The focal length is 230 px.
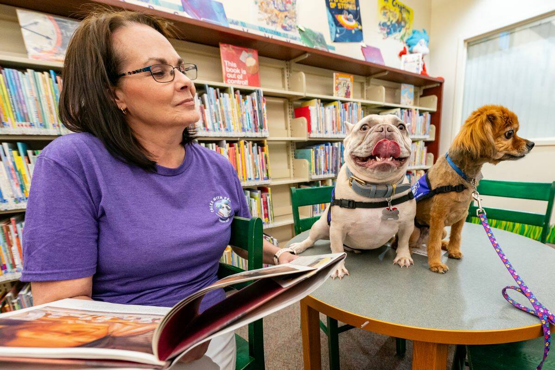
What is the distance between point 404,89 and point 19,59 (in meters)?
3.49

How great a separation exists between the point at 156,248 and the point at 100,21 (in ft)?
2.10

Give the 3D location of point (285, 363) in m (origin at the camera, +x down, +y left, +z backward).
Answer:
(0.95, -0.04, -1.24)

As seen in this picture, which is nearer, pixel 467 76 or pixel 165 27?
pixel 165 27

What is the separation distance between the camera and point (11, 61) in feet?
3.91

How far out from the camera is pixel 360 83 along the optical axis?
2.86m

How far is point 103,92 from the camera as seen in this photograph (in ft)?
2.05

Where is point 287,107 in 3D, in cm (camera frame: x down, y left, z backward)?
(-77, -10, -233)

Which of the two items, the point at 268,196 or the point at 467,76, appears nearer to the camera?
the point at 268,196

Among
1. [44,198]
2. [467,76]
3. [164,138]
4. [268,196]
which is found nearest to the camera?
[44,198]

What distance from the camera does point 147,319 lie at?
0.37 metres

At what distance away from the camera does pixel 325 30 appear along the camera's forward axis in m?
2.48

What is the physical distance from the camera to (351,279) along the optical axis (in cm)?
75

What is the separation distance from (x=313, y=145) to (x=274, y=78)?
777 mm

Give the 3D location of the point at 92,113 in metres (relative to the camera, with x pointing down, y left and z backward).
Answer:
(-0.19, 0.50, -0.63)

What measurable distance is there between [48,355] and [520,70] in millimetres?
4194

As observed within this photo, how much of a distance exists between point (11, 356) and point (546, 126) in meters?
4.10

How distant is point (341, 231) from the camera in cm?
82

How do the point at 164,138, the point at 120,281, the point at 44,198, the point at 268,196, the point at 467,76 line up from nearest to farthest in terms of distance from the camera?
the point at 44,198
the point at 120,281
the point at 164,138
the point at 268,196
the point at 467,76

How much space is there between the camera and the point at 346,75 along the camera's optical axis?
245cm

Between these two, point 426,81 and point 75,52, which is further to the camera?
point 426,81

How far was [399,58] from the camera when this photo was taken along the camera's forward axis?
10.2ft

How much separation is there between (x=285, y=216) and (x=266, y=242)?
1.56 m
